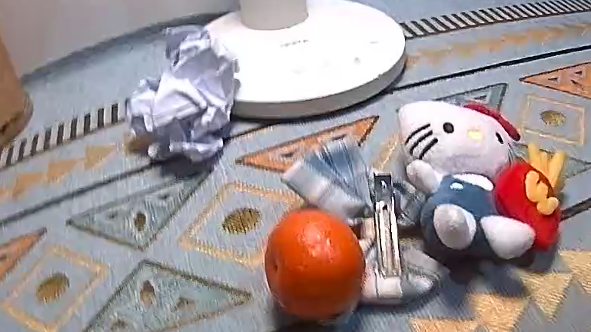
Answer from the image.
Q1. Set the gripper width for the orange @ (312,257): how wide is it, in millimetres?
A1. ~35 mm

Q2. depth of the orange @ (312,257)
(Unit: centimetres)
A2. ~15.7 cm

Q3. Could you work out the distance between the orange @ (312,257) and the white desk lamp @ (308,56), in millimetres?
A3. ~181 mm

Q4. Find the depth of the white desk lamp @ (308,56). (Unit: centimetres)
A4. ~29.0 cm

